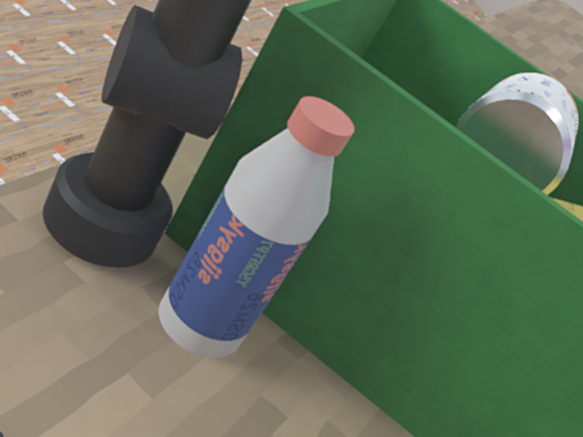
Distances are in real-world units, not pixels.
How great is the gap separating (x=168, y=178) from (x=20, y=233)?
5.15 inches

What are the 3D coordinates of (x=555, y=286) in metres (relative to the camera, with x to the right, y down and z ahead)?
(0.135, 0.035, 0.412)

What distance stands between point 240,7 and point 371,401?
0.807ft

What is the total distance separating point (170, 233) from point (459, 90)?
242mm

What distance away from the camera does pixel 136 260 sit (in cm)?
47.2

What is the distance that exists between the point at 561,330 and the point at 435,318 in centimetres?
6.8

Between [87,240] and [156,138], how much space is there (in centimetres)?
7.3

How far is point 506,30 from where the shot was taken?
1303 mm

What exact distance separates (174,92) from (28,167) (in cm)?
128.5

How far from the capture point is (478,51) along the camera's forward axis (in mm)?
580

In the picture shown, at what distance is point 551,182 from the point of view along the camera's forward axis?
445 mm

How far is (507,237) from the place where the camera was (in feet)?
1.358

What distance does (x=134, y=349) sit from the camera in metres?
0.432

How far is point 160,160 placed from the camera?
0.441 m

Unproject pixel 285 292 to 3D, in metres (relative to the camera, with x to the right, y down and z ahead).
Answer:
(-0.004, 0.045, 0.489)

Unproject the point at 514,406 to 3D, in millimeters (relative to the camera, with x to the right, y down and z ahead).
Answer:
(124, 105, 446)

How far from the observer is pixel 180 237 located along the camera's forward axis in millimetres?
511

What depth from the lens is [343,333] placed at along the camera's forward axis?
481mm
